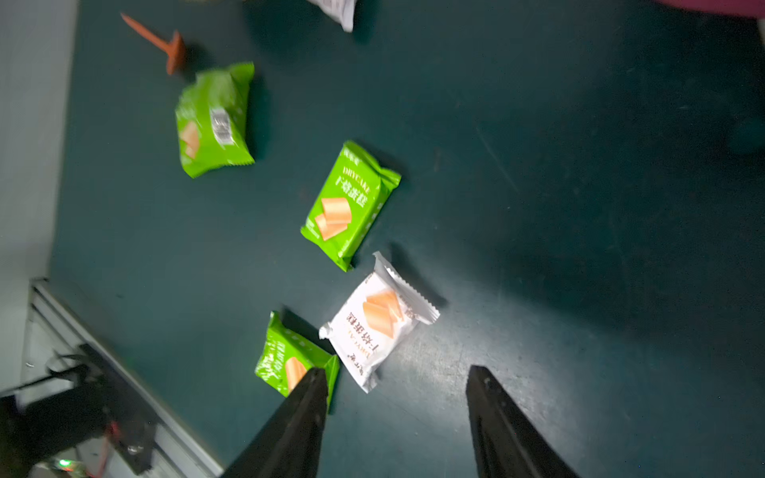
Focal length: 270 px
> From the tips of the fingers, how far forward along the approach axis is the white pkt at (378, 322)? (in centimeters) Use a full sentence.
In the pointing direction, the distance still to close between the jaws and the white pkt at (378, 322) is 7.3 centimeters.
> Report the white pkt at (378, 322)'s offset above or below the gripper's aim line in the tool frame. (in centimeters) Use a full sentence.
For the arm to point straight at the white pkt at (378, 322), its up/down shift in the gripper's own frame is 4.1 centimeters down.
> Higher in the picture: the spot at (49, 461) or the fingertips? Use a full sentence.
In the picture, the fingertips appear higher than the spot at (49, 461).
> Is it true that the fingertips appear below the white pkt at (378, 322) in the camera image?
Yes.
